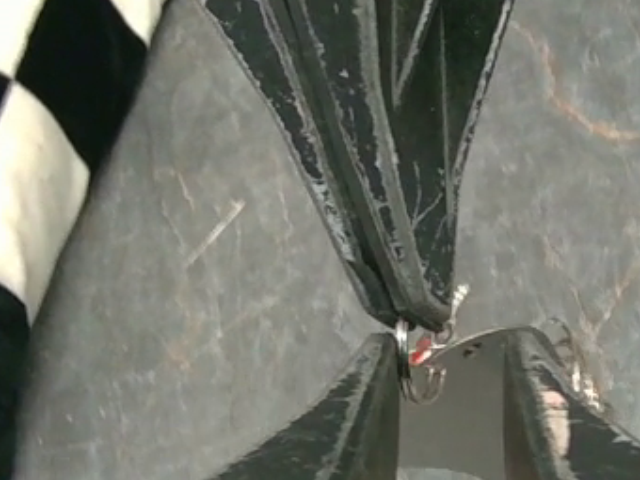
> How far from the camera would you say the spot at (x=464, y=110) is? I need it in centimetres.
Somewhere near 15.3 centimetres.
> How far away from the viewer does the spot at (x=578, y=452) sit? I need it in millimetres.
Depth: 87 millimetres.
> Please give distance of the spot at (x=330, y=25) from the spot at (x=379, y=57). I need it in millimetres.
Roughly 9 millimetres.
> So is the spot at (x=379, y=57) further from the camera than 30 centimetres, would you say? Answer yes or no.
no
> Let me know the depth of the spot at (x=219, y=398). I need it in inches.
Roughly 23.0 inches from the viewpoint.
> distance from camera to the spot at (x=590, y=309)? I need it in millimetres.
Somewhere near 502 millimetres.
